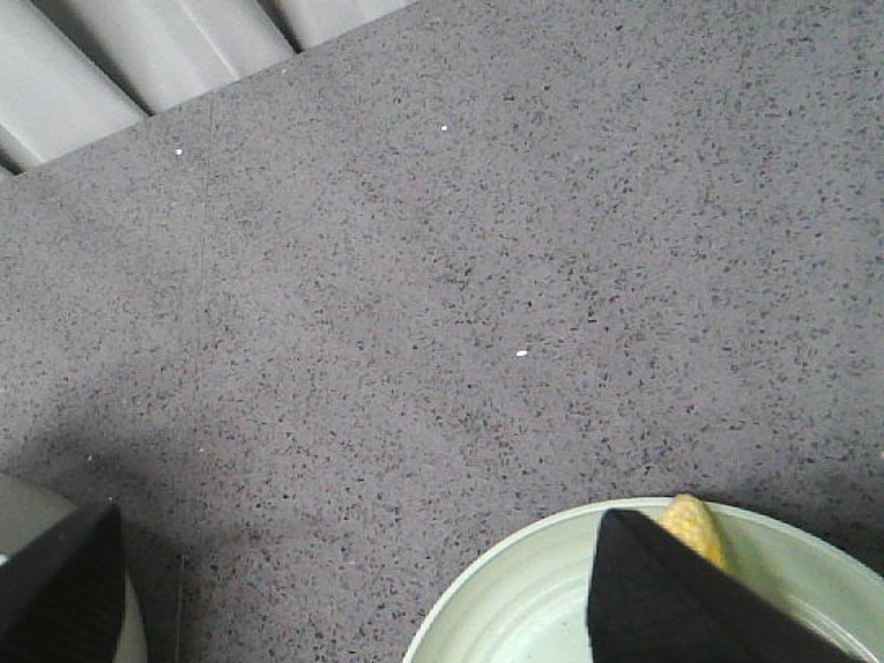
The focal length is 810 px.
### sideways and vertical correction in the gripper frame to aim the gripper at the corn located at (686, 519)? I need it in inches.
4.2 in to the right and 2.9 in down.

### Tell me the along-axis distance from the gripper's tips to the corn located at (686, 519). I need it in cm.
12.9 cm.

